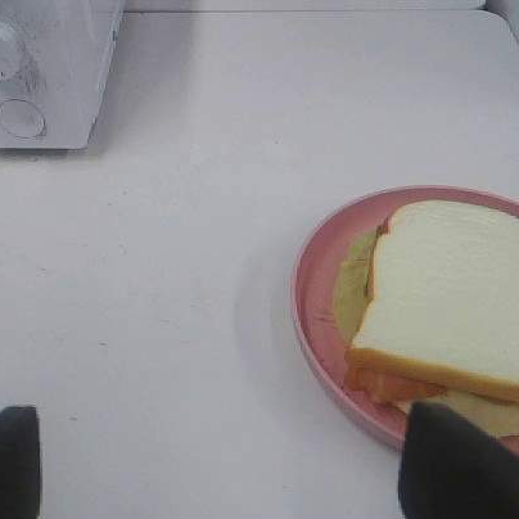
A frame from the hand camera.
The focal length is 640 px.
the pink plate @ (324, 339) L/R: right
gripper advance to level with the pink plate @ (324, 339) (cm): 27.1
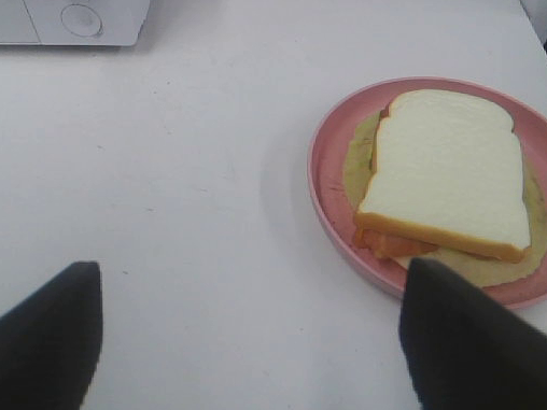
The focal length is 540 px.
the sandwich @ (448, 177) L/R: right
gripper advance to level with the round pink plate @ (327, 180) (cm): 28.9
